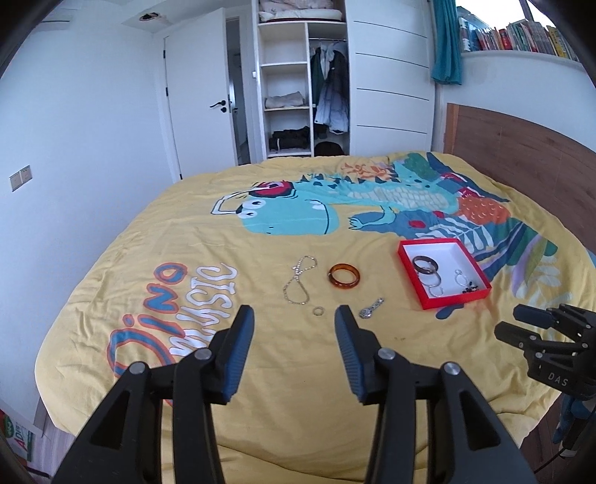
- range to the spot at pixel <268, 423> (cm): 26.7
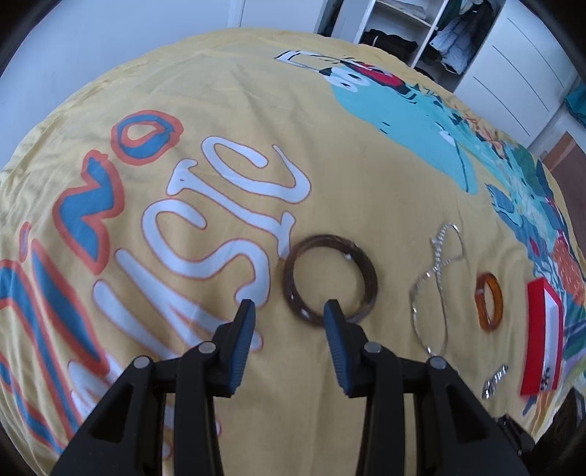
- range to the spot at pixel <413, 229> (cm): 20.4
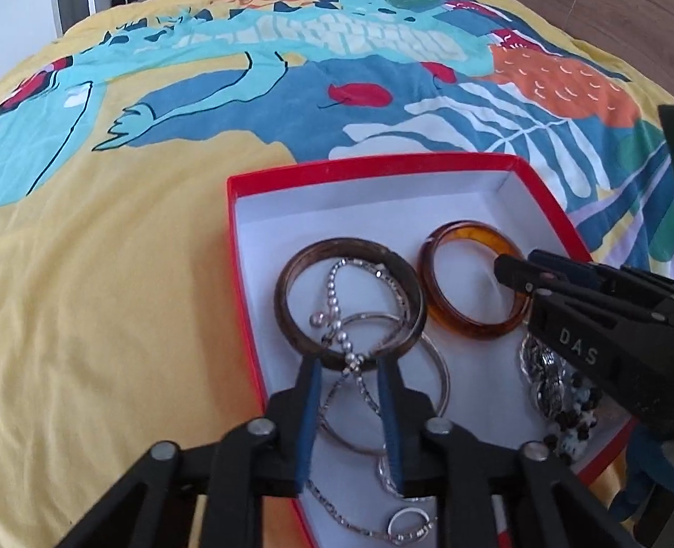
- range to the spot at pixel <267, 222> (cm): 18.2
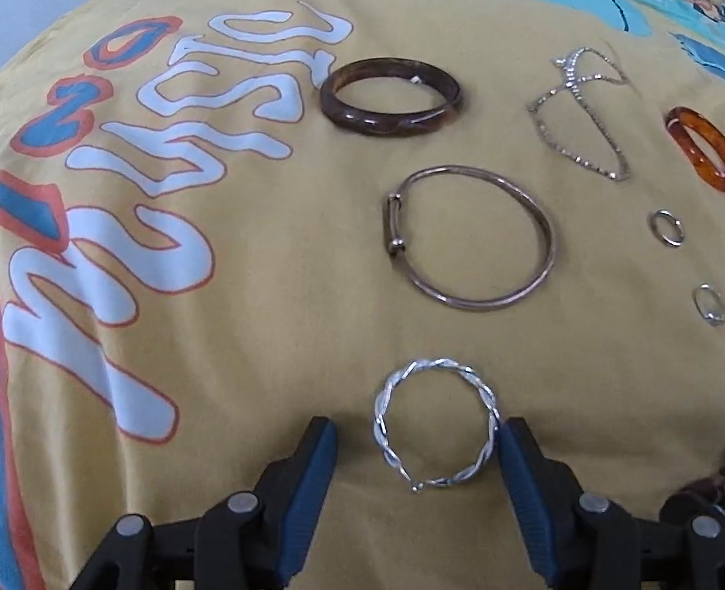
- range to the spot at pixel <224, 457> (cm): 10.2
